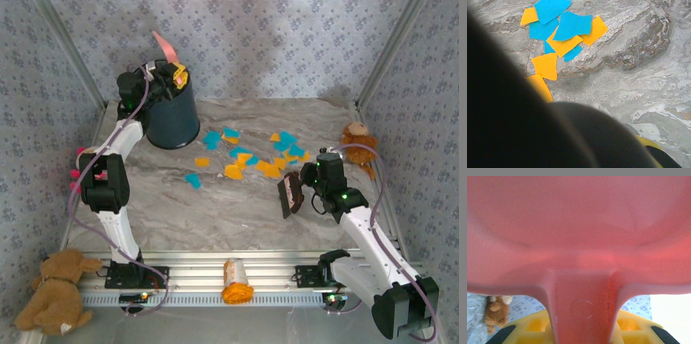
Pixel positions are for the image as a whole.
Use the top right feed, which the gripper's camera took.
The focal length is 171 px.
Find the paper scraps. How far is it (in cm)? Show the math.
Location: (560, 33)
Endpoints: (558, 25), (590, 30)
Size in the image = sqrt((590 - 558)^2 + (30 - 25)^2) = 32 px
Actual size: about 6.2 cm
Distance from the camera = focal length * actual size / size in the image = 171 * 6.2 / 32 = 33.1 cm
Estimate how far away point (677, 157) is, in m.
0.20
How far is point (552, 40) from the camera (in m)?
0.32
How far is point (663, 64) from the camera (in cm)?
23.8
